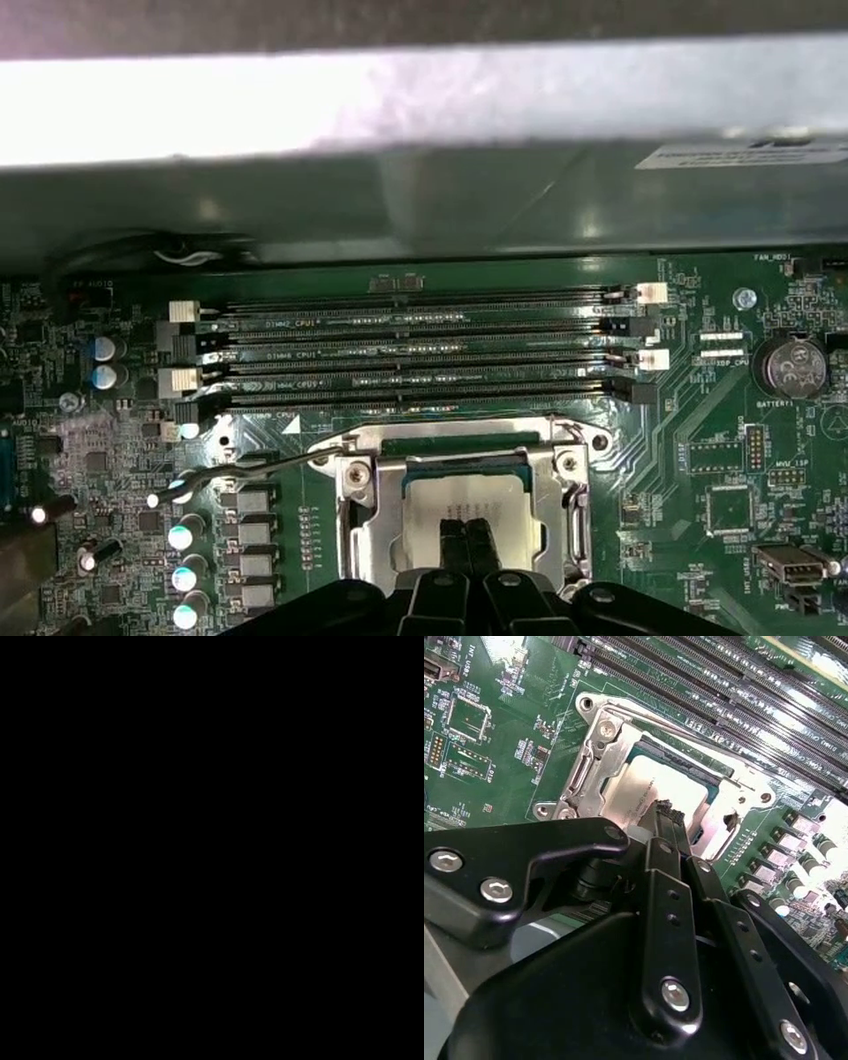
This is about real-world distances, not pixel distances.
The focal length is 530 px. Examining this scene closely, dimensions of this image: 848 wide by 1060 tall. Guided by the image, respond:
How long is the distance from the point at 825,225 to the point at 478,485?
124mm

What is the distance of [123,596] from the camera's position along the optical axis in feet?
0.571

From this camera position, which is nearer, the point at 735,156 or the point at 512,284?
the point at 735,156

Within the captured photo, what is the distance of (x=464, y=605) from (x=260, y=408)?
100mm

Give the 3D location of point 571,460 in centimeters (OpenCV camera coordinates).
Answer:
(4.9, 4.4, 17.2)

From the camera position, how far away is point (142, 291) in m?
0.173

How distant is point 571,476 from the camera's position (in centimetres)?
17.2

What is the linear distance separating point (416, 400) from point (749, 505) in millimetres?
121

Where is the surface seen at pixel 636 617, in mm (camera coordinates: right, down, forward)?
(38, 53, 93)

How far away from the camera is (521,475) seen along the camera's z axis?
0.171 meters

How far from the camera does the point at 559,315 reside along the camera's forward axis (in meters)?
0.174

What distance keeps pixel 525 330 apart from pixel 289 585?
116 mm

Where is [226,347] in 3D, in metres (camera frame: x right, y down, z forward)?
(-0.064, 0.007, 0.170)

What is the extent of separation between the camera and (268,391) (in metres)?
0.173

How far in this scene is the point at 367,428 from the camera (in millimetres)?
173

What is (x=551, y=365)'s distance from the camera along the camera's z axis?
17.4cm

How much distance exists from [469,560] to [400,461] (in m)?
0.047

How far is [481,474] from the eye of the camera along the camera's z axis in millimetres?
169

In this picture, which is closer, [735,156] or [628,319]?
[735,156]

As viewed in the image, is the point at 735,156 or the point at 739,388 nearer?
the point at 735,156

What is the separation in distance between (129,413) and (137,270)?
0.155ft
